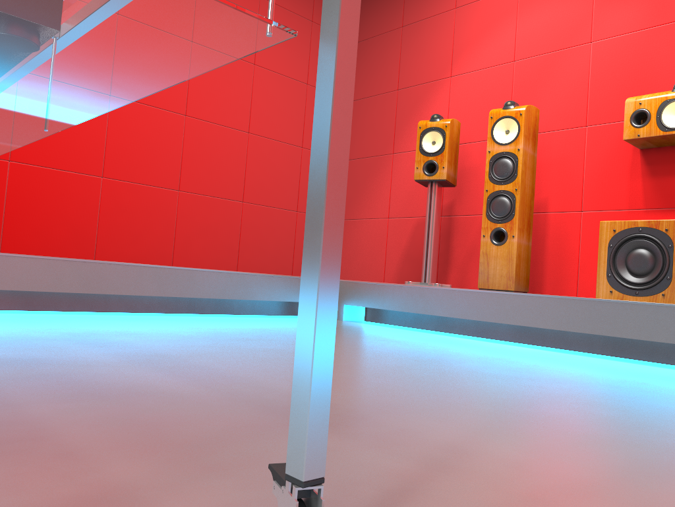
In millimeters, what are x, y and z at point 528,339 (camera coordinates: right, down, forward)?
(957, 430, 2922)

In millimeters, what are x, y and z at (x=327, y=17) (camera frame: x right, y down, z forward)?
(-8, -206, 512)

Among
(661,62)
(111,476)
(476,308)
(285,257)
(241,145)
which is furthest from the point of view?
(285,257)

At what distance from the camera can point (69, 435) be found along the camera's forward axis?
82cm

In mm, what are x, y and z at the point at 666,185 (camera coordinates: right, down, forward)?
(1728, -358, 3068)

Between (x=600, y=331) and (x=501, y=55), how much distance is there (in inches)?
84.9

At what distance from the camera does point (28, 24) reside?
59cm

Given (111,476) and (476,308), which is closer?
(111,476)

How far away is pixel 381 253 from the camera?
4.50 metres

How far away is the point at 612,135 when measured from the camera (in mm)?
3296

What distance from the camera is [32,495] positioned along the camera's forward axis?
0.60 m

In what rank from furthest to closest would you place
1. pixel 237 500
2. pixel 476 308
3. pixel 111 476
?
pixel 476 308
pixel 111 476
pixel 237 500

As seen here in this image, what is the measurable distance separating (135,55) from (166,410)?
603mm

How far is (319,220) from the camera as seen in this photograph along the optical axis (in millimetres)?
496

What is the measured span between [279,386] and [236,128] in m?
3.12

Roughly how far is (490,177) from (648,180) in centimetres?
83

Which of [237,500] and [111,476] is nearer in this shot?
[237,500]

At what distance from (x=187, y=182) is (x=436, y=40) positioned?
81.9 inches

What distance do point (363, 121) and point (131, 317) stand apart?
274 centimetres

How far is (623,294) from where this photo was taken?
8.52 feet

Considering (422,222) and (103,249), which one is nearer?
(103,249)

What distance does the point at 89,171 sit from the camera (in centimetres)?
344

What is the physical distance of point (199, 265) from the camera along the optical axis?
3942 millimetres
